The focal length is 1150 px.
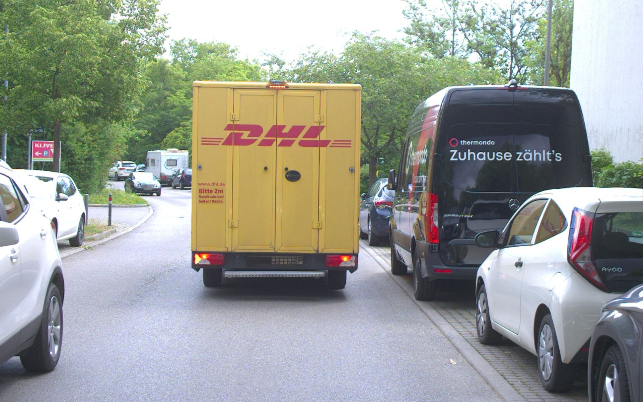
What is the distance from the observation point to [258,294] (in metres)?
15.0

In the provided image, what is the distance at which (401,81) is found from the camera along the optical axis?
35.3 metres

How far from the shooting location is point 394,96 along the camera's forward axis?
35677 millimetres

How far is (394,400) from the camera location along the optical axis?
8.04 meters

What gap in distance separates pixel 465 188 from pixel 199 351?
4.08 m

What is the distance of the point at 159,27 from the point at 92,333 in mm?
15309

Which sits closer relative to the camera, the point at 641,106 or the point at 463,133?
the point at 463,133

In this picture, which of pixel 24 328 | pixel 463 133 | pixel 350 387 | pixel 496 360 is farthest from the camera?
pixel 463 133

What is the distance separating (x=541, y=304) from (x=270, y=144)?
19.5 feet

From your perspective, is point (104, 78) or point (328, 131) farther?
point (104, 78)

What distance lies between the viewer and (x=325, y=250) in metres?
13.8

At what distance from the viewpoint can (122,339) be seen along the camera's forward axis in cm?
1084

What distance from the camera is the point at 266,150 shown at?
45.2 feet

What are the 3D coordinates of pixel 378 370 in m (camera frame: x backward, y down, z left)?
(-9.40, 1.41, -0.49)

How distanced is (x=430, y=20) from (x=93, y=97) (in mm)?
38895

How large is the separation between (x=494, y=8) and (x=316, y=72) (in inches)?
1087

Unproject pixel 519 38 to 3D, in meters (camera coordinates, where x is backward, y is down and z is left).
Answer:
(-62.82, -8.64, -10.94)

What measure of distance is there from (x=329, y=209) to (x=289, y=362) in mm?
4413

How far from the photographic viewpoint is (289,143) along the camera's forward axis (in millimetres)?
13788

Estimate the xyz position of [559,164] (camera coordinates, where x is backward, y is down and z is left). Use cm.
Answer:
(-1280, -36, -268)

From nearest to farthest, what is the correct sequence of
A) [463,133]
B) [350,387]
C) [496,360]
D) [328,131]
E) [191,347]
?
1. [350,387]
2. [496,360]
3. [191,347]
4. [463,133]
5. [328,131]

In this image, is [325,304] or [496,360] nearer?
[496,360]

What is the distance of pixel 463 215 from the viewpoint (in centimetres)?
1293
